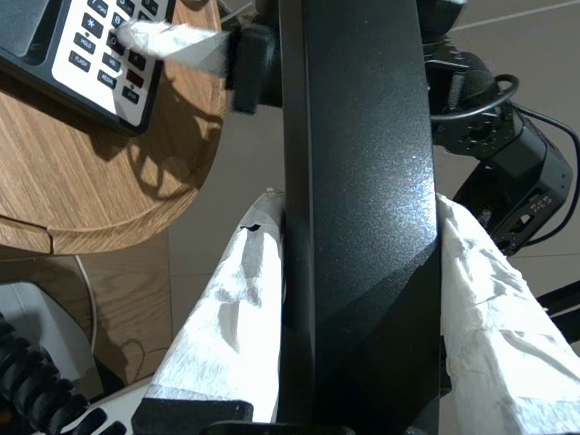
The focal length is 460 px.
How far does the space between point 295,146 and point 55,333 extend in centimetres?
73.9

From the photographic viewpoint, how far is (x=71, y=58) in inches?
11.52

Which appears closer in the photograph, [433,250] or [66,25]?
[433,250]

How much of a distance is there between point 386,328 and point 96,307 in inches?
42.85

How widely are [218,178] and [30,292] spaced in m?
0.634

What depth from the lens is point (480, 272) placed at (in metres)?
0.083

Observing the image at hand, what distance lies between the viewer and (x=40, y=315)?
0.693 m

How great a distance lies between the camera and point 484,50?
98.2 cm

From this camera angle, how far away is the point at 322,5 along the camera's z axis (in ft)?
0.335

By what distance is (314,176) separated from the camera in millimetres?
97

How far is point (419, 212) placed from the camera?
99 millimetres

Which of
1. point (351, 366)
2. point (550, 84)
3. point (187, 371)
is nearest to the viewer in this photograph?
point (187, 371)

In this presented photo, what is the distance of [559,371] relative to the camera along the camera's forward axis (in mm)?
64

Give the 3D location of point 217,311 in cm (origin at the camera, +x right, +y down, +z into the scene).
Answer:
(-1.2, 1.6, 7.7)

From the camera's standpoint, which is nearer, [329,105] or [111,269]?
[329,105]

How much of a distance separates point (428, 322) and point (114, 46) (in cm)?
30.4

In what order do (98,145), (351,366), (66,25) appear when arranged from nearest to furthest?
(351,366) < (66,25) < (98,145)

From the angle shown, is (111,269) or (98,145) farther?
(111,269)

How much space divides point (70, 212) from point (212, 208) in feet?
3.066

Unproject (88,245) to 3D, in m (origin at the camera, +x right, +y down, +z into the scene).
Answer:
(-0.138, 0.020, 0.326)

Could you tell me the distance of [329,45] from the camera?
0.332 ft

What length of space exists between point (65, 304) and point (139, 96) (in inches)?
31.26

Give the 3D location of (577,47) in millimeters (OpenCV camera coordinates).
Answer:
(581, -343, 904)
